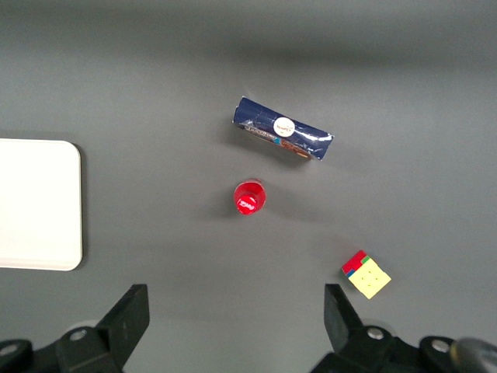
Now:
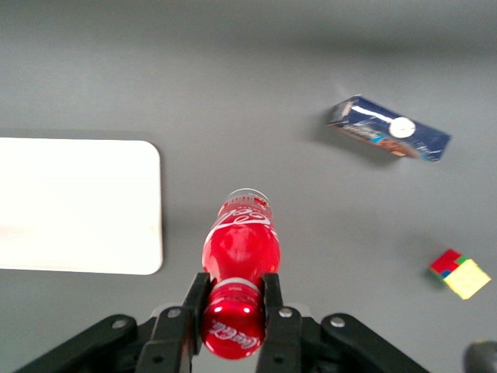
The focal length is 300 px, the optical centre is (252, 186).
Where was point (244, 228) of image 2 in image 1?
moved
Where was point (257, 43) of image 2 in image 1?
[172, 52]
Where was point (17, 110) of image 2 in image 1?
out of view
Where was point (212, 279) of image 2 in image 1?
moved
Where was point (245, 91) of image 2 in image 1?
[160, 95]
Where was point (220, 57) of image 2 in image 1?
[137, 64]
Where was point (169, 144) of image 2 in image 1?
[91, 144]
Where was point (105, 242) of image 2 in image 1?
[29, 238]
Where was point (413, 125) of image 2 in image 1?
[293, 125]
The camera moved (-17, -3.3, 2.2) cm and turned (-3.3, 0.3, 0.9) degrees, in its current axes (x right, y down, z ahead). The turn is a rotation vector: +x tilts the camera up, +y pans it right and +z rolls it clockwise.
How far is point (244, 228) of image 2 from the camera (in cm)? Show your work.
Same point in image 1: it moved, so can't triangulate
Estimated depth ≈ 18.0 cm
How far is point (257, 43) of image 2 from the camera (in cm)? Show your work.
Same point in image 1: (172, 52)
Lens distortion: small
Without the rotation = (172, 52) rotated by (3.3, -0.3, -0.9) degrees = (166, 32)
Shift in x = 166 − 257 = -91 px
Pixels from centre = 166 − 252 = -86 px
Depth = (focal length × move right − pixels from centre × move ahead) ÷ shift = (300 × (-17) − (-86) × 2.2) ÷ (-91) = (-5100 − (-189.2)) ÷ (-91) = -4910.8 ÷ (-91) = 54.0 cm
